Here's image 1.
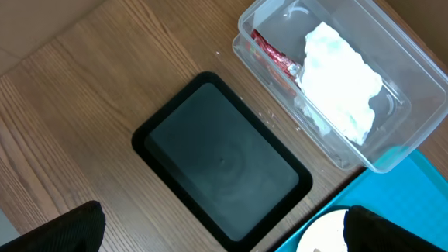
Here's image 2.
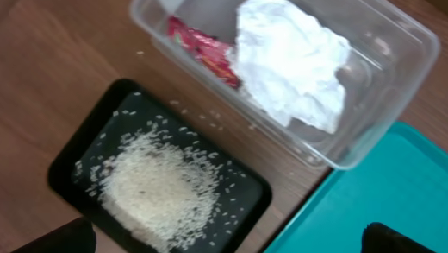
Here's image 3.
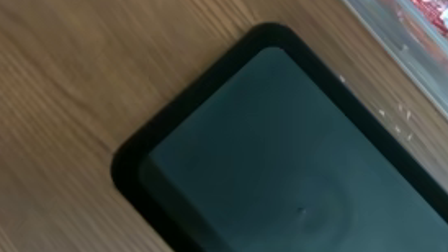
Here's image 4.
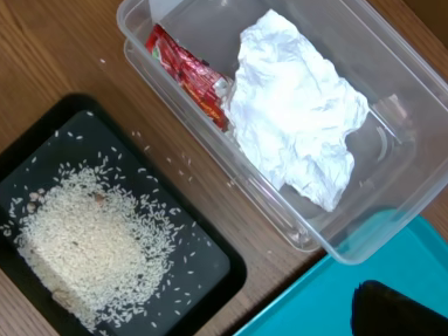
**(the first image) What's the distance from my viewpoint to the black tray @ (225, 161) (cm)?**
about 45.1 centimetres

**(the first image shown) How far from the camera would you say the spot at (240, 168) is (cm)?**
about 45.1 centimetres

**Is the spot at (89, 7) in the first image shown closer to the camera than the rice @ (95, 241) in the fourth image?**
nope

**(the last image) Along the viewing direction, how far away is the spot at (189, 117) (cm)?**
about 43.2 centimetres

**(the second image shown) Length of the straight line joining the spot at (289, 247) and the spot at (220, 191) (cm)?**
about 12.4 centimetres

